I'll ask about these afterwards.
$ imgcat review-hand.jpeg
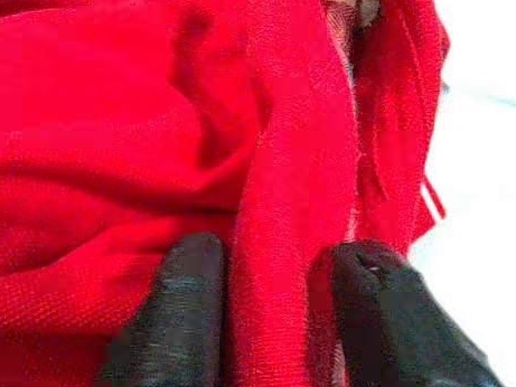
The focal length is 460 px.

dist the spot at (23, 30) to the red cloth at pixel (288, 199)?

8.4 cm

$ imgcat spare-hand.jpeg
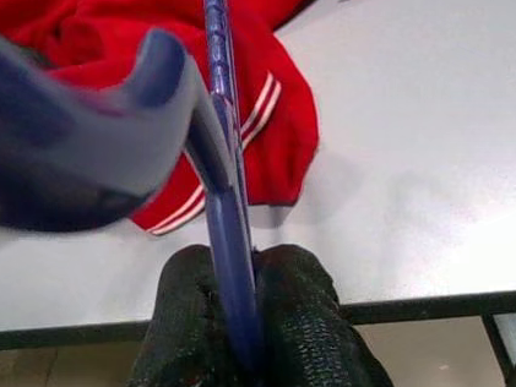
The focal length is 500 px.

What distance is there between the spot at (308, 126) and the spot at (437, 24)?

13.9 cm

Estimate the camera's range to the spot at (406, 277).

21.3 cm

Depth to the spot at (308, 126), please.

27.7 cm

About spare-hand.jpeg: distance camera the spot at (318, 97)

31.1 cm

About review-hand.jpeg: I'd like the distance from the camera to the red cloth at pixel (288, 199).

9.3 cm

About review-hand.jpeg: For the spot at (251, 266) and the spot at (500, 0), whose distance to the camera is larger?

the spot at (500, 0)

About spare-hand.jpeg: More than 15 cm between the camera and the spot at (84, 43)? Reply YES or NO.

YES

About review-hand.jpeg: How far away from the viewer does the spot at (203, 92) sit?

14.0 cm

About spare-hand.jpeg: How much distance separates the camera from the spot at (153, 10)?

34.3 cm

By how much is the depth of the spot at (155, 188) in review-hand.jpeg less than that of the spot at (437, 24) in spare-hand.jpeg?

24.2 cm

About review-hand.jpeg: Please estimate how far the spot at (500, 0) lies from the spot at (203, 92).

17.1 cm

